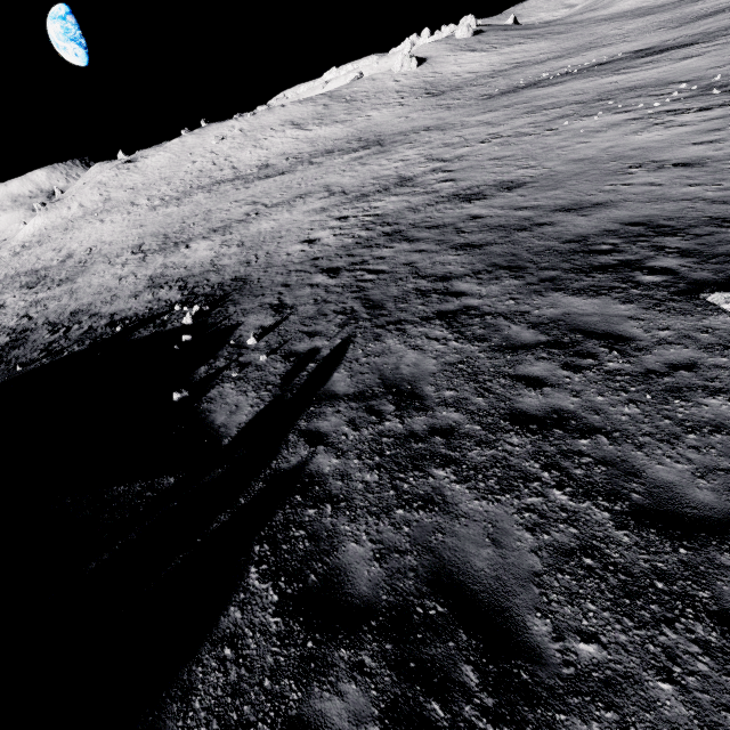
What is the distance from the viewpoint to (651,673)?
10.5ft

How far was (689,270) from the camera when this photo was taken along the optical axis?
26.9 ft

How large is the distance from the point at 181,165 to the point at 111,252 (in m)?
26.2

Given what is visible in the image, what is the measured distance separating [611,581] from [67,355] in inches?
709

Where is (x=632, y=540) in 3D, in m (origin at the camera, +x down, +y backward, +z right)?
(1.97, -4.11, 3.01)

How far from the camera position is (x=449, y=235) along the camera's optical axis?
14.0 metres

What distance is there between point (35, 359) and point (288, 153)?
38.3 m

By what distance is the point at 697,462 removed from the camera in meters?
4.69

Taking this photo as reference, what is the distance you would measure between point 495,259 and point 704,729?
1047 cm

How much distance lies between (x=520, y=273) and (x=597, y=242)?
2552 millimetres

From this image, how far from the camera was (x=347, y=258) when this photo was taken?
15.0 meters

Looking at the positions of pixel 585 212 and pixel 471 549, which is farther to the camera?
pixel 585 212

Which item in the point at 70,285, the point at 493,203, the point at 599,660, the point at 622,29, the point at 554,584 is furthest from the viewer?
the point at 622,29

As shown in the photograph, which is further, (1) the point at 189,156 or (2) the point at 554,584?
(1) the point at 189,156

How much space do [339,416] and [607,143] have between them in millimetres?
20025

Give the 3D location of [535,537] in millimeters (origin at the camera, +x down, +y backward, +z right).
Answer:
(2068, -4367, 2040)

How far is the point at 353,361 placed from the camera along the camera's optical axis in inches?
338

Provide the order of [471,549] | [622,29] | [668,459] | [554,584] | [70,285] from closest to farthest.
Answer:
[554,584] < [471,549] < [668,459] < [70,285] < [622,29]

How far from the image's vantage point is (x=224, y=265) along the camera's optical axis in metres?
19.9

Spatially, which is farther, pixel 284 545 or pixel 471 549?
pixel 284 545

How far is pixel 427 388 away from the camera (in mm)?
7176

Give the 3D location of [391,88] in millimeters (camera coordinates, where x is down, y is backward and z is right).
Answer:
(-42201, -55688, 4090)

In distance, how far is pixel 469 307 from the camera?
932 centimetres
